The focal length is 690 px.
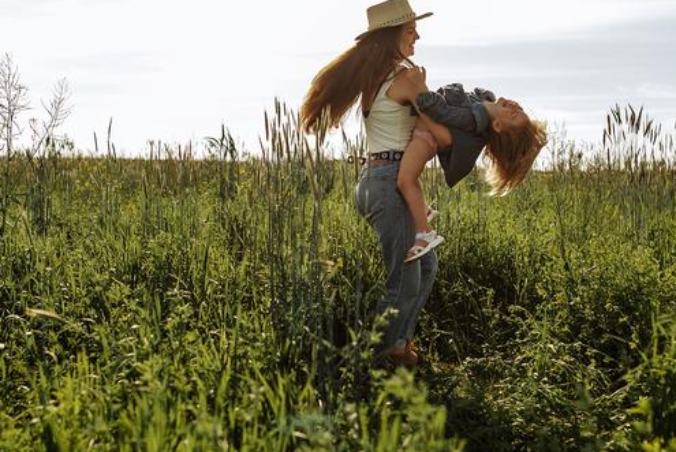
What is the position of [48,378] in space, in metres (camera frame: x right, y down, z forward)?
(-1.26, 0.66, 2.95)

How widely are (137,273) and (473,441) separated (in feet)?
7.29

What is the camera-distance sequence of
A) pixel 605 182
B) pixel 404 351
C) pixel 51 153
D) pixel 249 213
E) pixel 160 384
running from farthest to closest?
1. pixel 605 182
2. pixel 51 153
3. pixel 249 213
4. pixel 404 351
5. pixel 160 384

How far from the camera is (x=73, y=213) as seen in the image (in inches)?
213

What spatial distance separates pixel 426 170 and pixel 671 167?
8.12ft

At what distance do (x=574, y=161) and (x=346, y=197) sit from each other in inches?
171

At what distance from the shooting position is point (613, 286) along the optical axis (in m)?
4.19

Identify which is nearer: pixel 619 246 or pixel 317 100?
pixel 317 100

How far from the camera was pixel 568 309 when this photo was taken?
4170 mm

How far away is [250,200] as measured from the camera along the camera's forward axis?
13.8 ft

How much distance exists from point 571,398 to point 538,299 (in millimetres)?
1352

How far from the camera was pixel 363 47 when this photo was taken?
3.84m

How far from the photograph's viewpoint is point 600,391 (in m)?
3.50

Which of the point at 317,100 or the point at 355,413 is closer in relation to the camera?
the point at 355,413

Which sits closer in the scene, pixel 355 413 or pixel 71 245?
pixel 355 413

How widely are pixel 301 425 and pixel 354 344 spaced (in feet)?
1.79

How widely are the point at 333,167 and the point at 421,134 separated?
1.63ft

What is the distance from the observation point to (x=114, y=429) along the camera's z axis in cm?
242

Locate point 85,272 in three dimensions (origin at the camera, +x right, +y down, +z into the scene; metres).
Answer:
(-1.39, 0.25, 3.73)

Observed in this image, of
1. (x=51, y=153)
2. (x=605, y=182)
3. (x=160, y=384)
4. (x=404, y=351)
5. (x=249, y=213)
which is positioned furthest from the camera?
(x=605, y=182)

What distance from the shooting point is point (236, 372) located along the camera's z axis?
286 cm

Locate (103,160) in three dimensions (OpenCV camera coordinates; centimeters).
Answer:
(-257, -72, 742)

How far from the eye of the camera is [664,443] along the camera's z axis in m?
2.66
